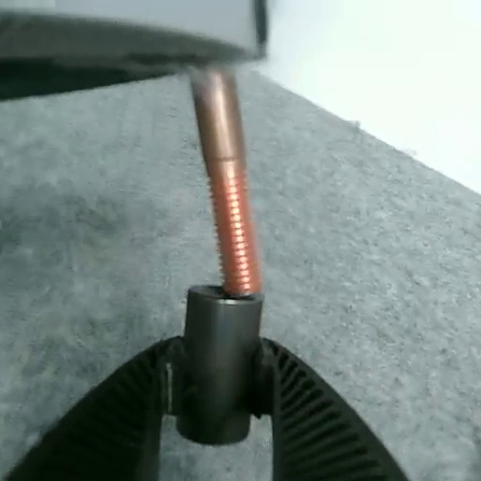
Input: What's the biggest dimension of the copper hex bolt at (215, 96)? A rough figure will do. Reply in plain English.
Output: 5 cm, roughly.
Input: How far is the copper hex bolt at (215, 96) from where the picture was taken? A rough figure will do. Reply in plain English.
Output: Looks like 11 cm.
